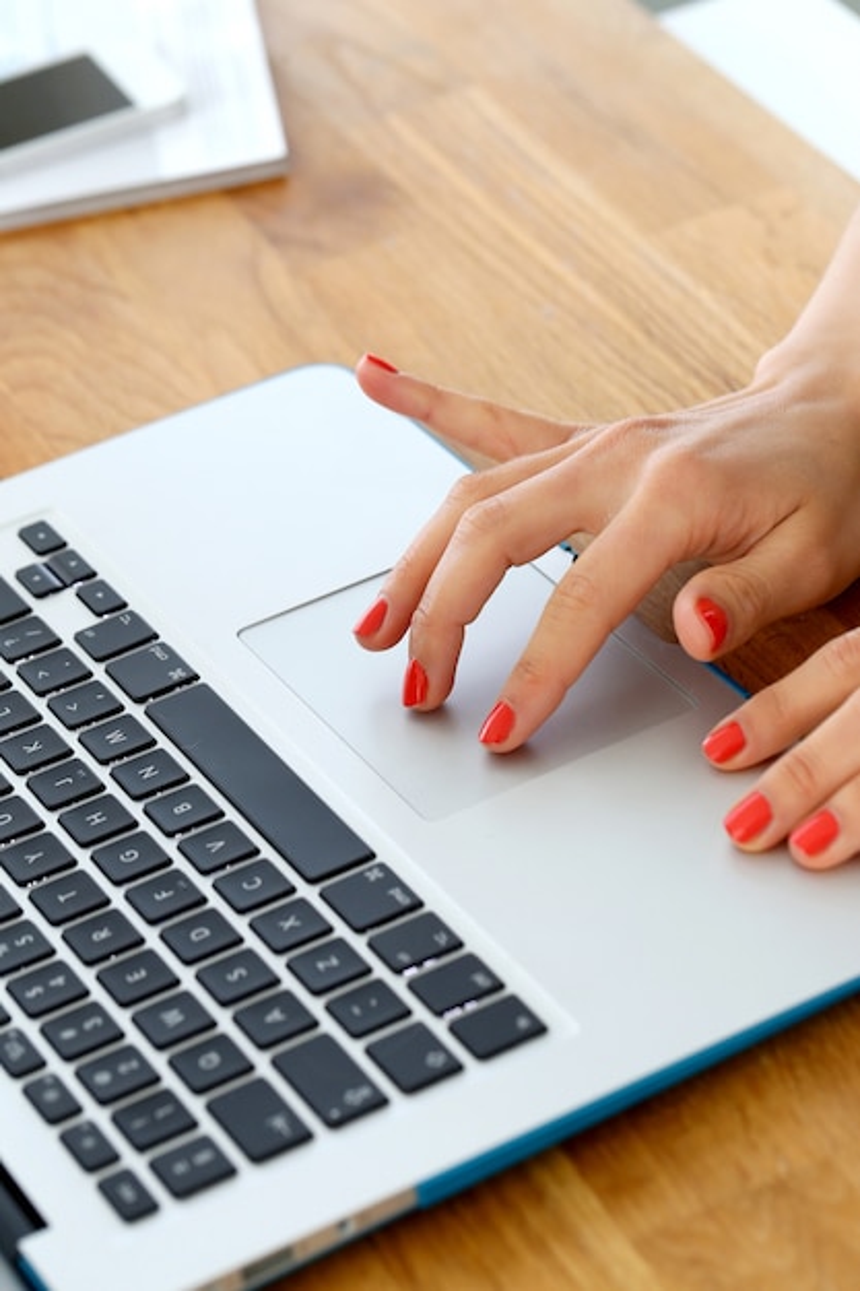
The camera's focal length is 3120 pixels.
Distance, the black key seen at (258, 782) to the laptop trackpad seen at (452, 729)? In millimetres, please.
~56mm
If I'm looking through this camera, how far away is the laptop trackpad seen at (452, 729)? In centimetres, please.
~81.7cm
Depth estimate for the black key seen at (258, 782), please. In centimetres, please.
~79.6cm
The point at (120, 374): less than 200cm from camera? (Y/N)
Y
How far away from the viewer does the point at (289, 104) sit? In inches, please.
~42.4in
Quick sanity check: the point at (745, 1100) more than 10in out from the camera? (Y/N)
Y
